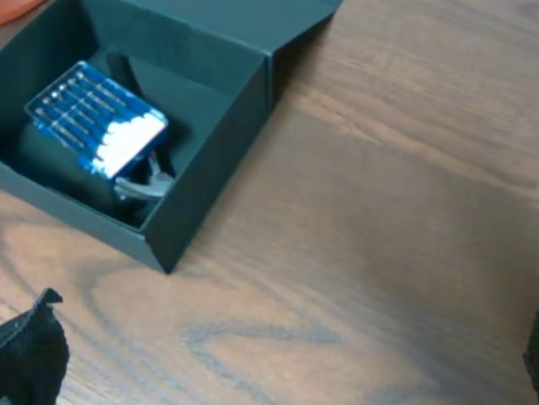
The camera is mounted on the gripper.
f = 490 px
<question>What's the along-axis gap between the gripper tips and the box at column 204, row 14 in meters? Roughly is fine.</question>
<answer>0.38 m</answer>
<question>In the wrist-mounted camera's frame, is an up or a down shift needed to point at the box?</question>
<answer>Up</answer>
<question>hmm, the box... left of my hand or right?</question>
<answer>Left</answer>
